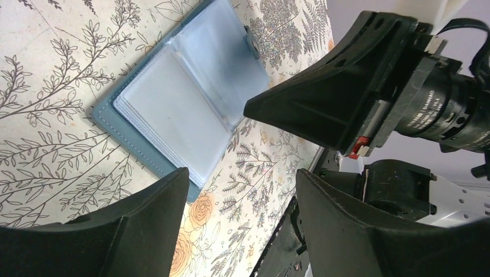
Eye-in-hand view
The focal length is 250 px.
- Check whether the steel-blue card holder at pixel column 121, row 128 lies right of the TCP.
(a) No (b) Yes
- (a)
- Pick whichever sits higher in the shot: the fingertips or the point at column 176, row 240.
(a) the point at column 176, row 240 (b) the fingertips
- (b)
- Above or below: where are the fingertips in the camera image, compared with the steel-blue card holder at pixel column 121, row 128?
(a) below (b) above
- (a)
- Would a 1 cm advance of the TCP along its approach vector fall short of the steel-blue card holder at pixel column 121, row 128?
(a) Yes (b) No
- (a)
